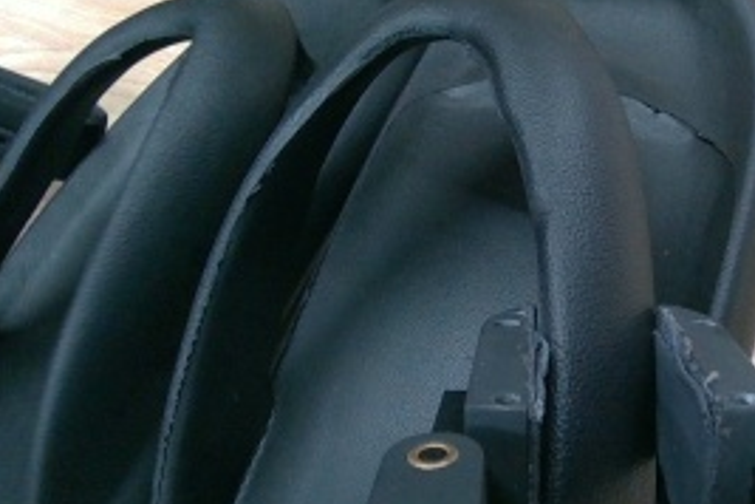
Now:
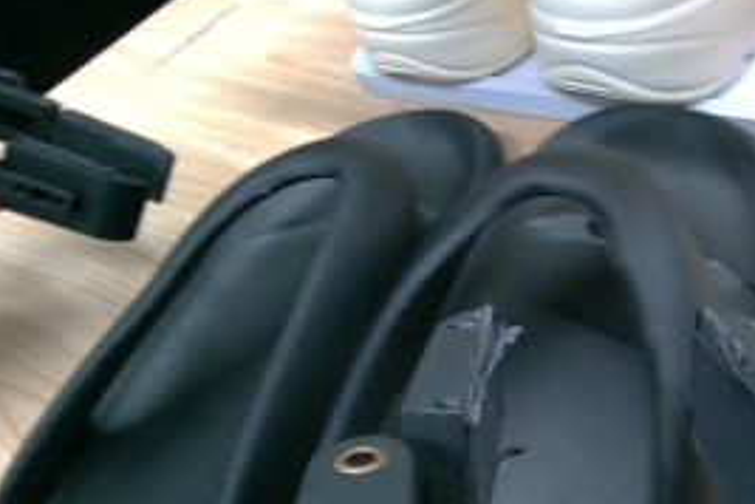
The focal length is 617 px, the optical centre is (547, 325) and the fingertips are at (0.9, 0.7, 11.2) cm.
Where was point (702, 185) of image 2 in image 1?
[652, 20]
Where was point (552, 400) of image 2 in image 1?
[473, 296]
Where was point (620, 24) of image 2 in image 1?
out of view
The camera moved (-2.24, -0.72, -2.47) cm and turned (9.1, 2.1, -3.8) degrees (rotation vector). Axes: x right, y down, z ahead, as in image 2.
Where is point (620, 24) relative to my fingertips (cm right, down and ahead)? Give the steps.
In image 1: out of view, so can't triangulate
Depth: about 21.2 cm
Right of the camera = (x - centre x) * depth / focal length = (620 - 547) * 21.2 / 617 = 2.5 cm
Down from the camera = (y - centre y) * depth / focal length = (24 - 325) * 21.2 / 617 = -10.3 cm
From the fingertips = (right, down, depth) - fingertips = (2.5, -10.3, 21.2) - (0.9, 0.7, 11.2) = (1.6, -11.0, 10.0) cm
Would the fingertips close on that exact spot? no
